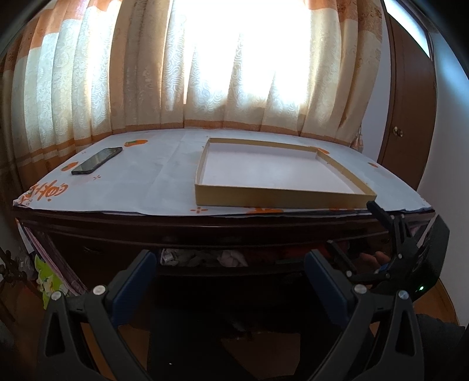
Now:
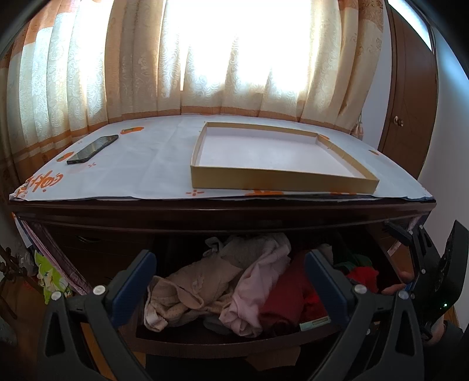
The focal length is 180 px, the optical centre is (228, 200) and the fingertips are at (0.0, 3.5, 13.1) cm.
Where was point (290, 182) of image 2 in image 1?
[291, 200]
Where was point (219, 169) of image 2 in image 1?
[223, 188]
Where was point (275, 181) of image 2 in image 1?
[276, 199]
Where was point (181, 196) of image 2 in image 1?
[185, 213]
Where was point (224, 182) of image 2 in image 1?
[226, 200]
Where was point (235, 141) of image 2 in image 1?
[237, 157]
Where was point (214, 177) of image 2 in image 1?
[217, 195]
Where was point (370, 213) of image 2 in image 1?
[368, 227]
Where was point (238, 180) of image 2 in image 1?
[240, 198]
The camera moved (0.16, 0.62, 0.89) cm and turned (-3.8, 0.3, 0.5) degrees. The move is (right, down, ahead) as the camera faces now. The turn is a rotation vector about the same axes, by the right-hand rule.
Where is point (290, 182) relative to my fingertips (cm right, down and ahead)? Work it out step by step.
In image 1: (291, 200)
Lens distortion: small
Corrected for the turn = (291, 200) rotated by (3.8, -0.3, -0.5) degrees = (290, 188)
Disparity in y = 188 - 182 = 6 px, too small to triangulate
Estimated depth: about 19.8 cm
Right of the camera: about 7.2 cm
Down from the camera: about -2.1 cm
From the fingertips = (right, down, depth) - fingertips = (7.2, -2.1, 19.8) - (0.0, 3.5, 13.1) = (7.2, -5.6, 6.7) cm
Between the fingers? no
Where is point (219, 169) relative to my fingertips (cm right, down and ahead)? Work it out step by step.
In image 1: (223, 188)
Lens distortion: small
Corrected for the turn = (223, 188) rotated by (3.8, -0.3, -0.5) degrees = (222, 176)
Disparity in y = 176 - 169 = 7 px, too small to triangulate
Estimated depth: about 18.8 cm
Right of the camera = (x - centre x) * depth / focal length = (219 - 228) * 18.8 / 180 = -0.9 cm
Down from the camera = (y - centre y) * depth / focal length = (169 - 200) * 18.8 / 180 = -3.2 cm
From the fingertips = (right, down, depth) - fingertips = (-0.9, -3.2, 18.8) - (0.0, 3.5, 13.1) = (-0.9, -6.7, 5.7) cm
Between the fingers? no
